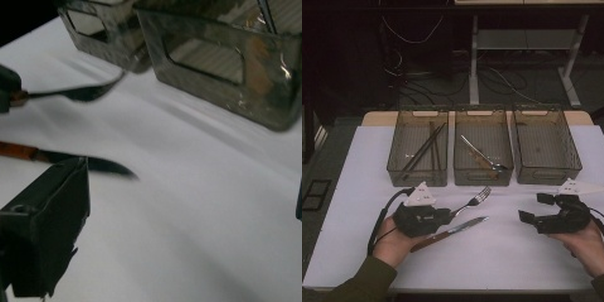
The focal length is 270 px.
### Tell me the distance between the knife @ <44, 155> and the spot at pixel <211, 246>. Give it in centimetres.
Just about 17.0 cm.

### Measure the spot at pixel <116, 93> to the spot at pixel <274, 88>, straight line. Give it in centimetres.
About 16.8 cm.

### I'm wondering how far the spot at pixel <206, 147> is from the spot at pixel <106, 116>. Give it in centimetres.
I get 11.2 cm.

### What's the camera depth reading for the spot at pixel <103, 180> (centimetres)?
Its depth is about 21.8 cm.

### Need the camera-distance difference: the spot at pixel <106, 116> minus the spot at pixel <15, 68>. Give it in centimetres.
Close to -13.9 cm.

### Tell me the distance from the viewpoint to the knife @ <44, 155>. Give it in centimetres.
The camera is 25.4 cm from the knife @ <44, 155>.

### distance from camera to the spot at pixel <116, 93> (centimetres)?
Depth: 29.4 cm.

